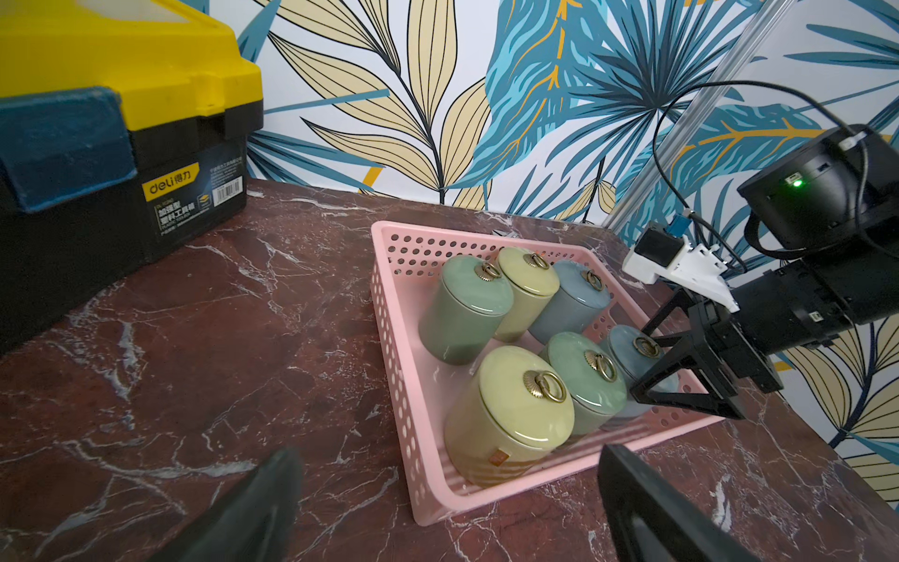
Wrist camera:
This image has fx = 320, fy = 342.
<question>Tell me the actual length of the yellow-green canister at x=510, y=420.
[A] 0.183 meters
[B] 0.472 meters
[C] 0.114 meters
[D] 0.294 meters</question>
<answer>C</answer>
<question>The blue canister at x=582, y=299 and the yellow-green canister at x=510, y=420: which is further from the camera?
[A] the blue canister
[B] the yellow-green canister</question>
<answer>A</answer>
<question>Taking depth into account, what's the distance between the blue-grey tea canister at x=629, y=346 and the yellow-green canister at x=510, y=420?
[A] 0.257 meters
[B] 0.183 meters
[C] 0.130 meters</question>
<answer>B</answer>
